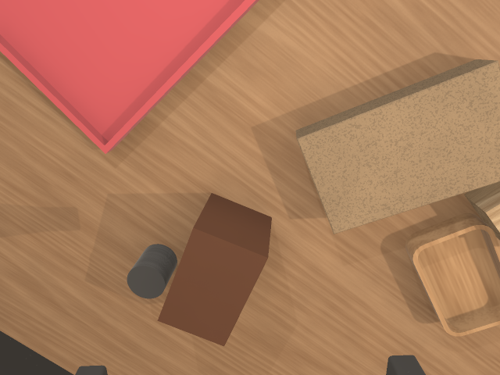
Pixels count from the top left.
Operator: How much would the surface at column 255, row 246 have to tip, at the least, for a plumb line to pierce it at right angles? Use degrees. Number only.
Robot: 90
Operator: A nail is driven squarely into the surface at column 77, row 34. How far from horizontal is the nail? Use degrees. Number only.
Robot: 90
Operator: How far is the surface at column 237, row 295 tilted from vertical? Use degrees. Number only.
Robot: 90
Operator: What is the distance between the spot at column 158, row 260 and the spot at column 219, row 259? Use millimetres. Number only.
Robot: 74
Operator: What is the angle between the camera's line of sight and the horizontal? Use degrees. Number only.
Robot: 68
